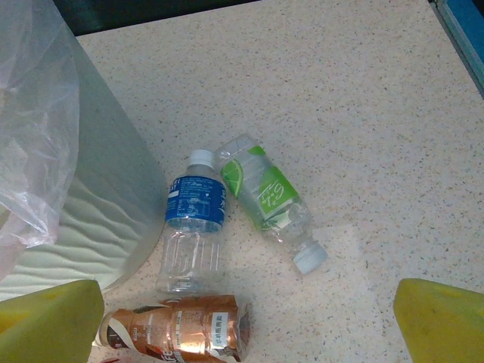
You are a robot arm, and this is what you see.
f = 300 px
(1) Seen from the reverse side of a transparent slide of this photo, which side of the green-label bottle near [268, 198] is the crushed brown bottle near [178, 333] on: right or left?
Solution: right
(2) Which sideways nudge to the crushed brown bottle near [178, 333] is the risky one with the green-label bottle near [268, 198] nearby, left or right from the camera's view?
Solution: right
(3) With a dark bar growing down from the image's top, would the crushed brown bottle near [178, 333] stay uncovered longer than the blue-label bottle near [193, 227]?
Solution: yes
